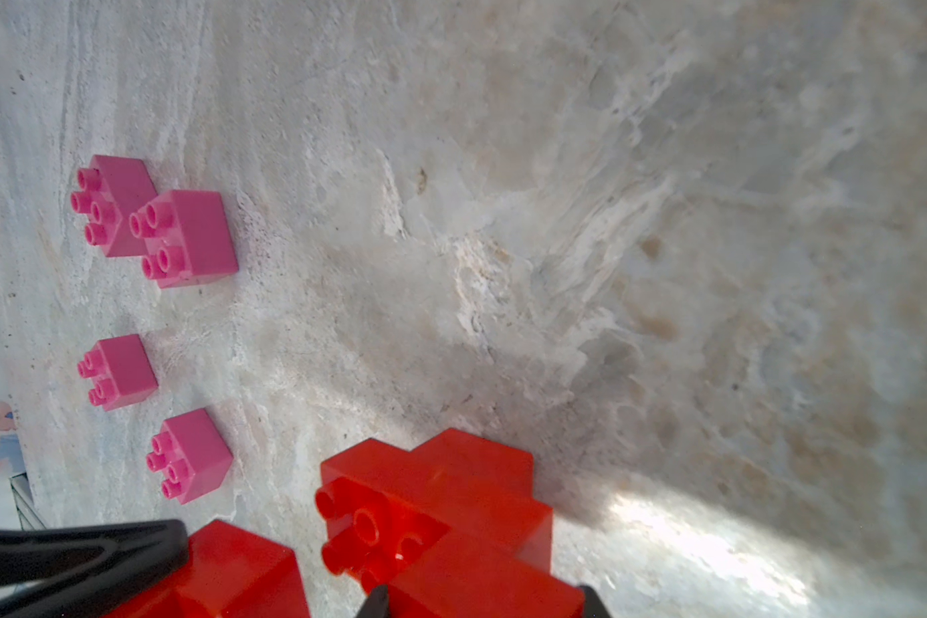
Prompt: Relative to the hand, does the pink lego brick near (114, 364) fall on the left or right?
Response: left

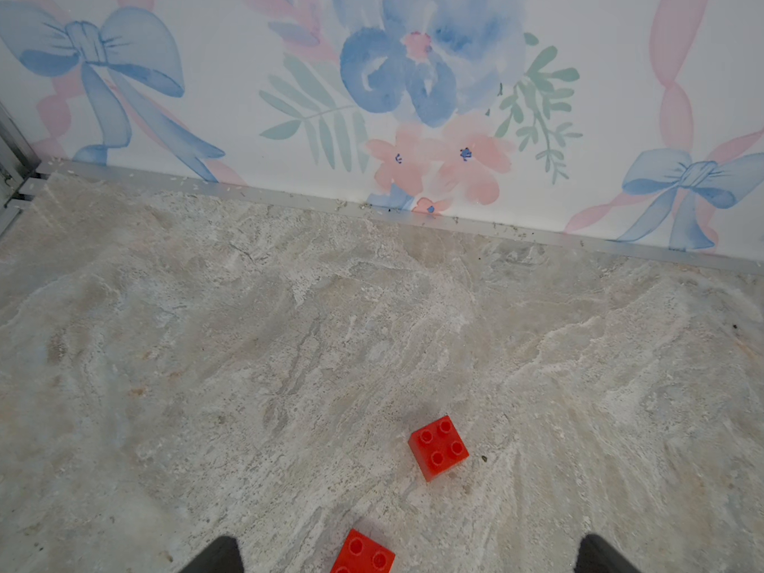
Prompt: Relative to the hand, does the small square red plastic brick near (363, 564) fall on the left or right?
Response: left

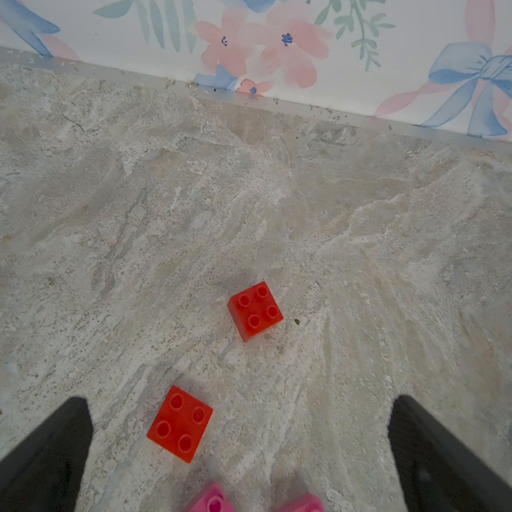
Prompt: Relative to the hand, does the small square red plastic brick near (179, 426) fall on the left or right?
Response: left

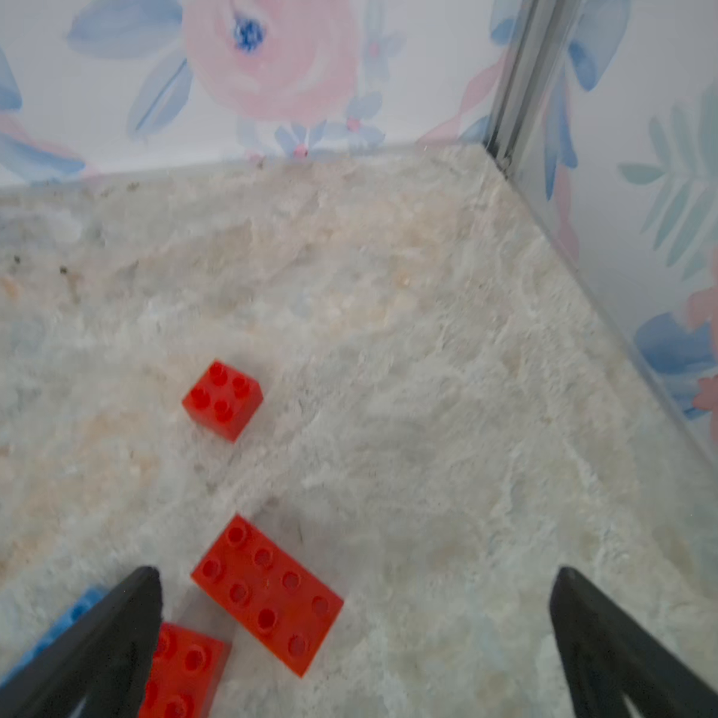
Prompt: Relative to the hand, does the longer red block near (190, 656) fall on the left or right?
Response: left

